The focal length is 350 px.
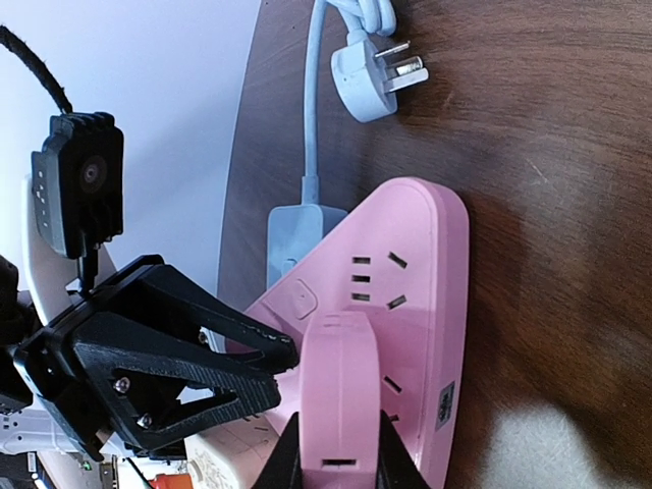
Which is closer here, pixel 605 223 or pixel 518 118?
pixel 605 223

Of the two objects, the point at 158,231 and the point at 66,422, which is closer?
the point at 66,422

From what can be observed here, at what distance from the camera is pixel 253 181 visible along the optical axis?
1.177ft

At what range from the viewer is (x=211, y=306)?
138mm

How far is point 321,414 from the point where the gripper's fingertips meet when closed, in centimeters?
3.1

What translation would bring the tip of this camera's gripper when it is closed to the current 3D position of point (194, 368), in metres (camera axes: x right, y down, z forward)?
(-0.049, -0.011, 0.015)

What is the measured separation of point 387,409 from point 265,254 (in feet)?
0.76

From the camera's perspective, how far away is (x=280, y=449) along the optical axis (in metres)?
0.07

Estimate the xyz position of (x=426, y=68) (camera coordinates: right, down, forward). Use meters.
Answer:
(0.043, -0.079, 0.139)

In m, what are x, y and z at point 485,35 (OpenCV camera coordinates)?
(0.061, -0.081, 0.109)

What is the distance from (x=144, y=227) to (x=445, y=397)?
479mm

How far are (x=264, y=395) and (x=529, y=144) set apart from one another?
0.410 feet

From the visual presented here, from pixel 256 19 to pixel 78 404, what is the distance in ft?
1.58

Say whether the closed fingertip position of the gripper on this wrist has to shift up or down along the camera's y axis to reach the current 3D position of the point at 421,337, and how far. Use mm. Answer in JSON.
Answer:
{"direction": "up", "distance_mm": 26}

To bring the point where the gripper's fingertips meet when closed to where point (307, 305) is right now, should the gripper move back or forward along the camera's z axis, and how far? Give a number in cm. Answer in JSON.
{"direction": "forward", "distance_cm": 4.2}

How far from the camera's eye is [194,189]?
0.47 meters

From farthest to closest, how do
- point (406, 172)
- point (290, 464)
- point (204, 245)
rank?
point (204, 245) > point (406, 172) > point (290, 464)

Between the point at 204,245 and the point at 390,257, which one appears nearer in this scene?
the point at 390,257

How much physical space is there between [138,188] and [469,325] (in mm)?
466

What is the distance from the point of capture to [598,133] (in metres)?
0.08

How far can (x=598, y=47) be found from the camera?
0.07 metres

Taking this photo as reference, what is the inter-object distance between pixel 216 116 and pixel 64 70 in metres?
0.24

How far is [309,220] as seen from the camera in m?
0.18

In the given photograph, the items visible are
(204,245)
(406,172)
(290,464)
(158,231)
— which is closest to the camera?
(290,464)

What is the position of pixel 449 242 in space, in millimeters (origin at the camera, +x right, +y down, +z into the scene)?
(36, 0, 100)

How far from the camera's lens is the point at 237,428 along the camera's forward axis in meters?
0.15

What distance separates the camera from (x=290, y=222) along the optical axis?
0.19 m
